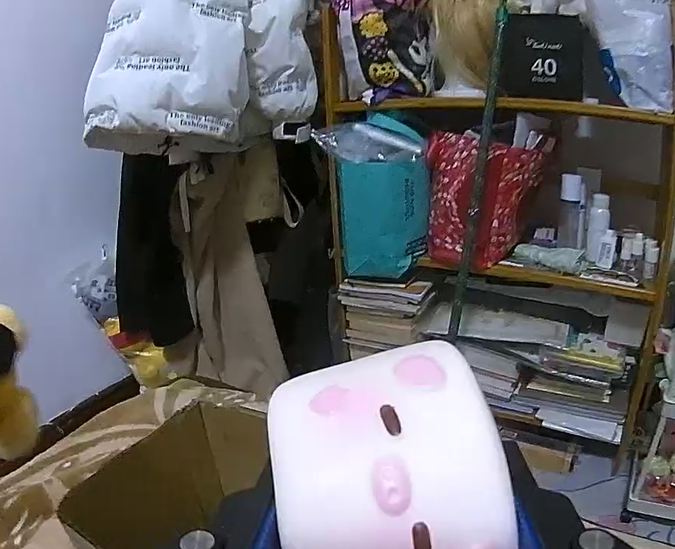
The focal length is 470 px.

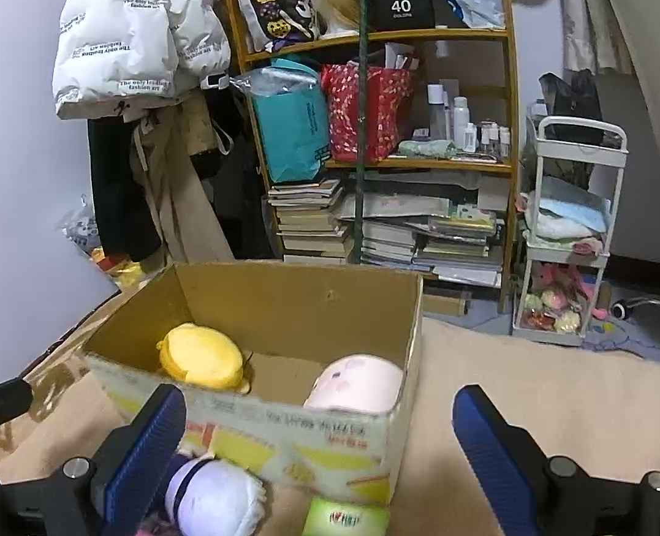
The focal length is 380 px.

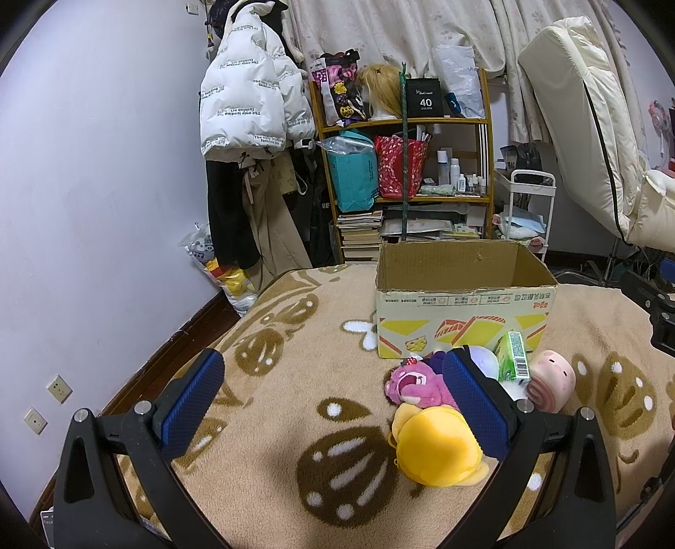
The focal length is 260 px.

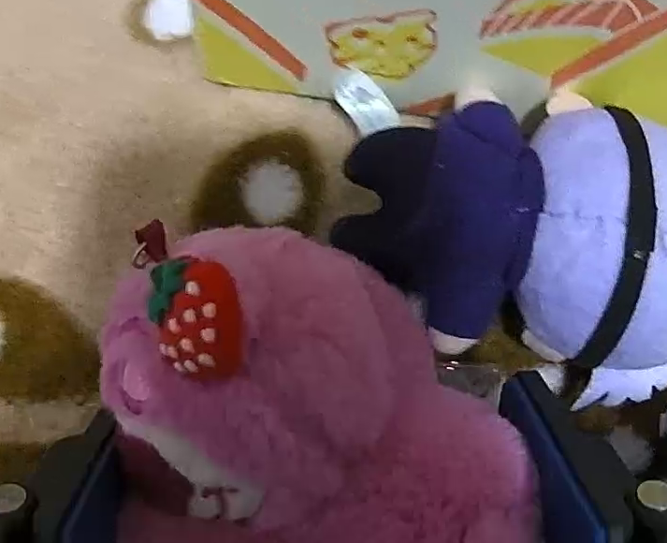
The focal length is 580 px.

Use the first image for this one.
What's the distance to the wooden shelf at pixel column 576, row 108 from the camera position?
~0.701 m.
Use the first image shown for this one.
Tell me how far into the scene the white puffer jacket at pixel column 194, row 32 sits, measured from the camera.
~0.710 m.
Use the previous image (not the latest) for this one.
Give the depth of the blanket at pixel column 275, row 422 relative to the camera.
~0.278 m.
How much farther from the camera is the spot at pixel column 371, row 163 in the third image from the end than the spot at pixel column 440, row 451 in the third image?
0.745 m.
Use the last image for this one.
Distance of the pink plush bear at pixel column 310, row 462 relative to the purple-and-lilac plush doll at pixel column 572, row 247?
~0.073 m.
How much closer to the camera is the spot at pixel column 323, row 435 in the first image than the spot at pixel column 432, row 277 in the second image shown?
0.936 m.
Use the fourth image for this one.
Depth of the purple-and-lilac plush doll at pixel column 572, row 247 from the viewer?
~0.118 m.
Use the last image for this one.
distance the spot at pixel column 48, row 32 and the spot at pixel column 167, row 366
~0.147 m.
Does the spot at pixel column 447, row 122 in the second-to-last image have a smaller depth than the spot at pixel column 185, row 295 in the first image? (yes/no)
Yes.
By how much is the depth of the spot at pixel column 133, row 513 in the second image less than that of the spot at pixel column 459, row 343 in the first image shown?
0.903 m.
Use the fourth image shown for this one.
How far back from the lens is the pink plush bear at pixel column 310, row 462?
~0.082 m.
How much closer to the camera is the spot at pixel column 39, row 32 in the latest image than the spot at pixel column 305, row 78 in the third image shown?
0.671 m.
